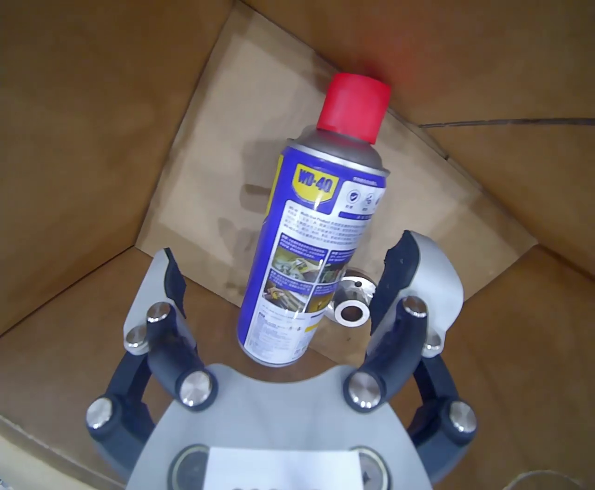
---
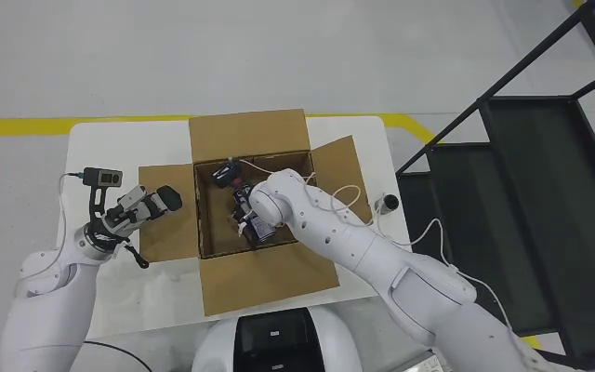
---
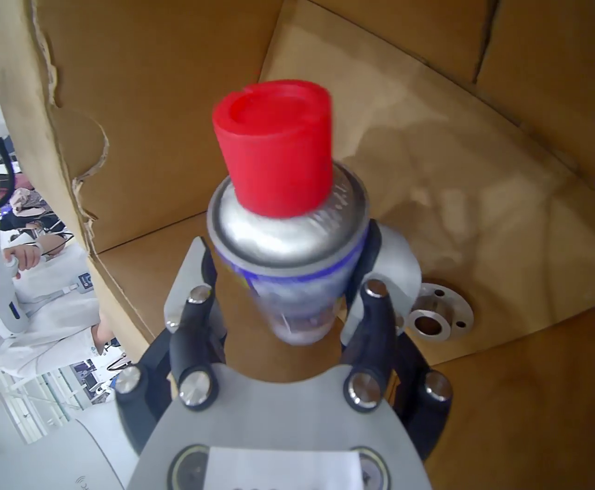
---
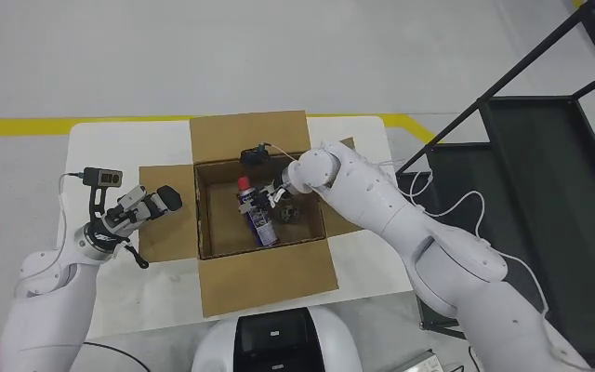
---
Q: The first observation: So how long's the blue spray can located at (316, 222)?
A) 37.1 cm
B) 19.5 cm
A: B) 19.5 cm
